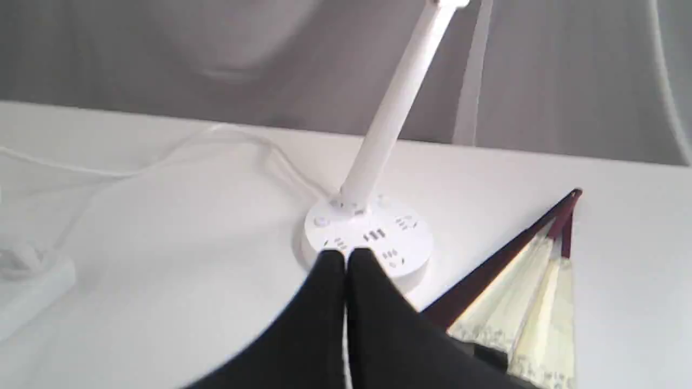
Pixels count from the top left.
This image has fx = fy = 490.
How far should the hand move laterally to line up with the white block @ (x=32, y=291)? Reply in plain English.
To line the gripper up with the white block @ (x=32, y=291), it needs to move 270 mm left.

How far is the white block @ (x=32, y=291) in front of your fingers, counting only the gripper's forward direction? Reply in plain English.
To be level with the white block @ (x=32, y=291), the gripper must still advance 267 mm.

